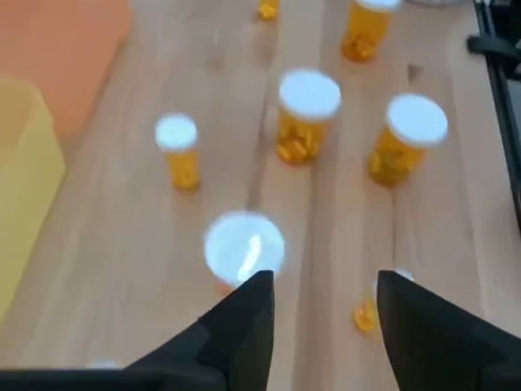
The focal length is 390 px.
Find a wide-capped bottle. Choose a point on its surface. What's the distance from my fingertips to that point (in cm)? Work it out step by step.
Where the fingertips would meet: pixel (328, 290), depth ≈ 11.0 cm
Wide-capped bottle: pixel (244, 246), depth ≈ 21.9 cm
Ahead = object depth - fingertip depth = 21.9 - 11.0 = 10.9 cm
Right of the fingertips ≈ -3.7 cm
Down from the fingertips ≈ -0.5 cm
Straight-line distance = sqrt(ahead^2 + right^2 + down^2) = sqrt(10.9^2 + (-3.7)^2 + (-0.5)^2) = 11.5 cm
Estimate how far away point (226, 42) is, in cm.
38.6
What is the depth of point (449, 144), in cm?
36.3
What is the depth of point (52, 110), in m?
0.321
